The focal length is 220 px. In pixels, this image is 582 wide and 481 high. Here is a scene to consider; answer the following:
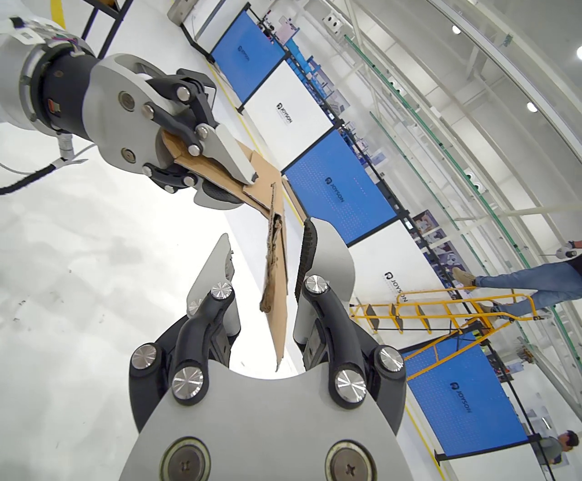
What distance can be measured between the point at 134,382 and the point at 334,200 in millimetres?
2973

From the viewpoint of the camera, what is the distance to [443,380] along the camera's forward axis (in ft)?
7.781

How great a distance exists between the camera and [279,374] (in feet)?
1.541

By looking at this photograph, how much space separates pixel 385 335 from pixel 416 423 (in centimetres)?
95.7

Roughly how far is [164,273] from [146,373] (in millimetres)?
376

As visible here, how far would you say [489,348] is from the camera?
2127 millimetres

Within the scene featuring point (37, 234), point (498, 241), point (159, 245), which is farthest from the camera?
point (498, 241)

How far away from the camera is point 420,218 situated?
4.168 m

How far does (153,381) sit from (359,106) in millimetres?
5334

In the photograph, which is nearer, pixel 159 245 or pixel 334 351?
pixel 334 351

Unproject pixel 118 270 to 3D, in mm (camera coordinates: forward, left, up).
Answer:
(347, 254, -58)

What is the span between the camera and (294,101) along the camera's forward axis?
2.947 m

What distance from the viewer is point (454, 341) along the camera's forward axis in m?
2.246

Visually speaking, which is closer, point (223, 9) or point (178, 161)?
point (178, 161)

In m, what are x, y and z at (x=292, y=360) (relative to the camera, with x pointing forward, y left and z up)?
(0.524, -0.034, -0.307)

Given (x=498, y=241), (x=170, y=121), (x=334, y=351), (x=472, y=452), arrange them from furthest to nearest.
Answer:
(x=498, y=241) → (x=472, y=452) → (x=170, y=121) → (x=334, y=351)

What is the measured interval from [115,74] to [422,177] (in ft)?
16.419

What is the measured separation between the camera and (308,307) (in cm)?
8.9

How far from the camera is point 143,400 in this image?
0.062 meters

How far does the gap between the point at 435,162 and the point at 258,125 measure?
11.067ft

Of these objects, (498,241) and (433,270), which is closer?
(433,270)

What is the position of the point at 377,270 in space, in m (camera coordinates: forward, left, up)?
(2.686, -1.229, -0.460)

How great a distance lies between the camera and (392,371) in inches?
2.61
